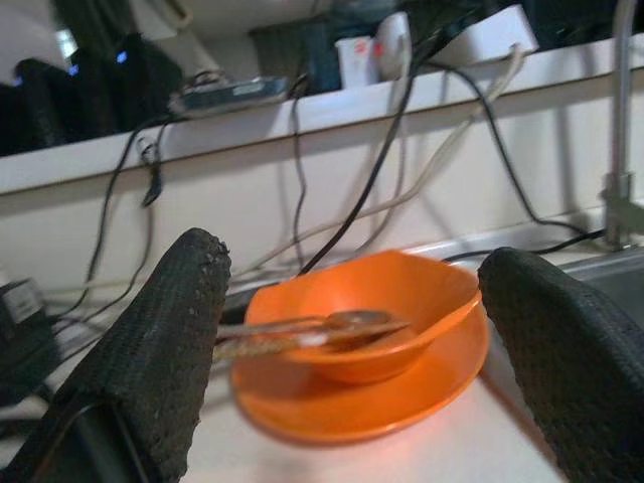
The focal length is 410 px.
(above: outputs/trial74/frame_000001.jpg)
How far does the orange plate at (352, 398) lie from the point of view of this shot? 29.4 cm
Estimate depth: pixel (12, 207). 47.4 cm
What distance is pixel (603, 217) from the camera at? 46.3 cm
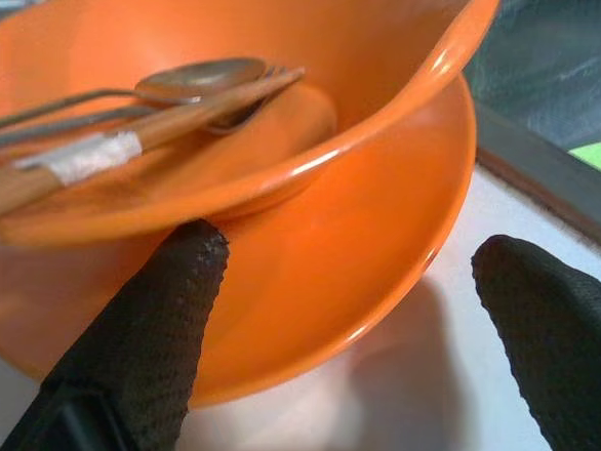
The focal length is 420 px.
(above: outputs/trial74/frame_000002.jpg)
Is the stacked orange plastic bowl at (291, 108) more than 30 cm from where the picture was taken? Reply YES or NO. NO
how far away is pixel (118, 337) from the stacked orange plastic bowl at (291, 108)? 12.6 cm
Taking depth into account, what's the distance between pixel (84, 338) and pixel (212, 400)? 4.2 cm
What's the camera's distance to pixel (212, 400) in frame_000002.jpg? 9.6 cm
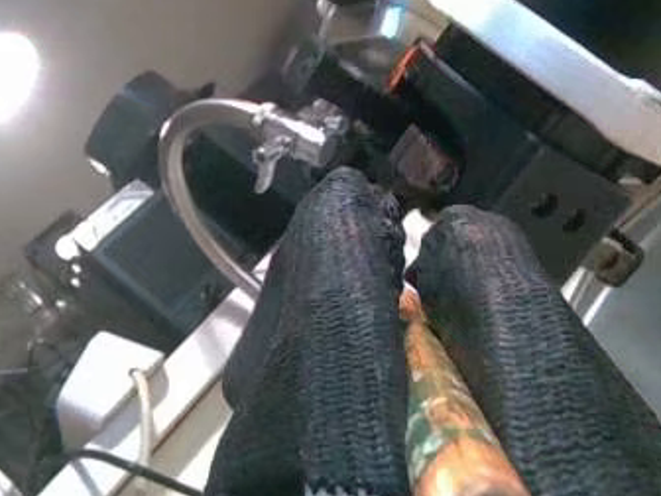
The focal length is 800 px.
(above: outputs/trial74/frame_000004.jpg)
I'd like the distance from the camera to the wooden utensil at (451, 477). 5.7 cm
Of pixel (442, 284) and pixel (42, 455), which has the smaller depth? Pixel (442, 284)
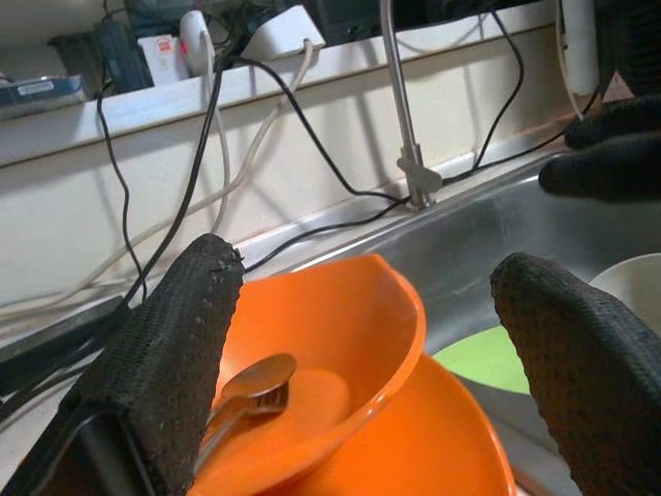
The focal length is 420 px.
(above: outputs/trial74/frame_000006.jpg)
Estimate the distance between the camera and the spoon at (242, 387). 24.5 cm
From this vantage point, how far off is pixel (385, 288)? 25.4 cm
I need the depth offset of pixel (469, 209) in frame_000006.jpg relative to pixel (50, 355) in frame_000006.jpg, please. 16.3 cm
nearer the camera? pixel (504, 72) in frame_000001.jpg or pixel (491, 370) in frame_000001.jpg Pixel (491, 370) in frame_000001.jpg
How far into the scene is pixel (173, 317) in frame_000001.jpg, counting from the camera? 7.0 cm
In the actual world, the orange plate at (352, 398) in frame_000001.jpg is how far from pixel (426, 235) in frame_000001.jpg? 27.4 cm
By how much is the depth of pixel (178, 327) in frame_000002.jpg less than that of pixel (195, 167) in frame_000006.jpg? 34.3 cm
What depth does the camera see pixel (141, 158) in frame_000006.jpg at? 46.9 cm
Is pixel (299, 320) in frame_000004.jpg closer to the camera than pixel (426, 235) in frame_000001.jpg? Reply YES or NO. YES
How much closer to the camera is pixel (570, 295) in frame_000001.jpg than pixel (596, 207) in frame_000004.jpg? 9.0 cm
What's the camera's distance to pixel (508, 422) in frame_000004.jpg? 6.2 cm
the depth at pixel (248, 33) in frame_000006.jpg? 50.5 cm
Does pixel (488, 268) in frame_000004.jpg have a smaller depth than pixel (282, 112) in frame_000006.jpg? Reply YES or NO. YES
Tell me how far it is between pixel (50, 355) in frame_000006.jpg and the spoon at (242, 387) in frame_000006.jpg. 27.5 cm
